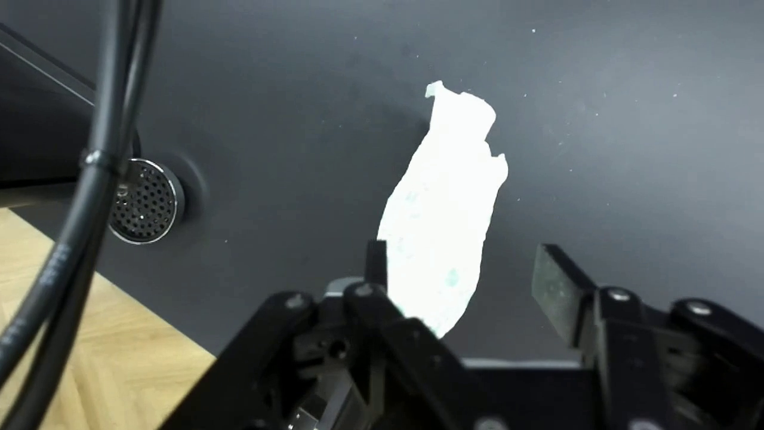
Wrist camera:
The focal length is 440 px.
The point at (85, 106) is 0.6 inches above the work surface.
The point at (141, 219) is 1.0 inches above the work surface.
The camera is 17.9 inches above the work surface.
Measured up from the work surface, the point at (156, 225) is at 1.1 inches.
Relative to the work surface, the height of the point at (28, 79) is 1.1 inches.
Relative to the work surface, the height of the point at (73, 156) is 2.4 inches.
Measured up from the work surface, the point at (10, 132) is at 4.4 inches.
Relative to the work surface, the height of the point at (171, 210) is 1.2 inches.
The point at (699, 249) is 0.0 inches above the work surface.
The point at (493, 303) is 0.0 inches above the work surface.
